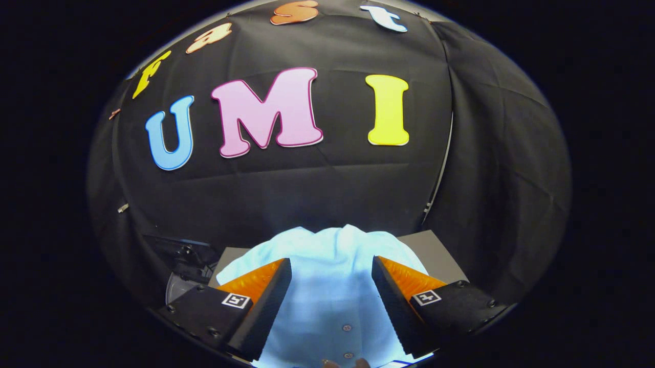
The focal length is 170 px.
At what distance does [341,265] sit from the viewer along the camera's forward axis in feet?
0.60

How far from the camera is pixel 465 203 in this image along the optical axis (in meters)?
0.54

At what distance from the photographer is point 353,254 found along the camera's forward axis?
196 millimetres

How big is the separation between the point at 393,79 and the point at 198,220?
986 millimetres

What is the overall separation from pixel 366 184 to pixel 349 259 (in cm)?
45.2

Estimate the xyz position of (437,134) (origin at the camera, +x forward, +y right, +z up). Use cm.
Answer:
(54.1, 42.6, 25.9)

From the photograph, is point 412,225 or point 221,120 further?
point 412,225

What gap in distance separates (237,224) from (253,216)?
0.292 ft

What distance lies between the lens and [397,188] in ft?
2.11

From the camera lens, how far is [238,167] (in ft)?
1.65

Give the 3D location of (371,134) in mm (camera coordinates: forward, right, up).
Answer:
(519, 133, 217)

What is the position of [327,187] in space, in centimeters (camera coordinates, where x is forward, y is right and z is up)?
(59.3, -1.4, 1.2)

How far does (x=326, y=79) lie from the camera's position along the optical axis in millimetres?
408

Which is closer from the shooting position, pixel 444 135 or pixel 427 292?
pixel 427 292

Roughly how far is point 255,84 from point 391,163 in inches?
22.30

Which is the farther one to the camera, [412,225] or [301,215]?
[412,225]

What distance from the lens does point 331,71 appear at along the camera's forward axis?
1.294 feet

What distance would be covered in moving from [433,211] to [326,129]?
25.64 inches

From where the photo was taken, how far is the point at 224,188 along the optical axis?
20.51 inches

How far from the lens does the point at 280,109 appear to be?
43.9 cm

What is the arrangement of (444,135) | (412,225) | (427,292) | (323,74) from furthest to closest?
1. (412,225)
2. (444,135)
3. (323,74)
4. (427,292)

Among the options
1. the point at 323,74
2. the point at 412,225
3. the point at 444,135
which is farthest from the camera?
the point at 412,225

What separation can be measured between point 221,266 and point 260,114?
475 mm
